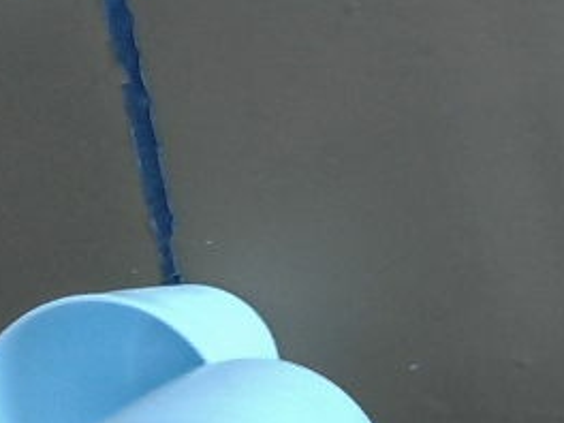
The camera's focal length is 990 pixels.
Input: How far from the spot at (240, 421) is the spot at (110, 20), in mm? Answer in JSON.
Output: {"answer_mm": 203}
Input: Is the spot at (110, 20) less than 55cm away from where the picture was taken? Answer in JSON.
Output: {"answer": true}
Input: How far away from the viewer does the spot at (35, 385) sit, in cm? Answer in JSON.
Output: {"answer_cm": 28.9}
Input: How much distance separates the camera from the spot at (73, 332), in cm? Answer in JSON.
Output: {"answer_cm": 28.9}
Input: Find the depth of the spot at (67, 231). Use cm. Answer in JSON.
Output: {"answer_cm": 35.2}
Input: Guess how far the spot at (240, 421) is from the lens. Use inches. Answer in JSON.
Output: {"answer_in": 6.9}
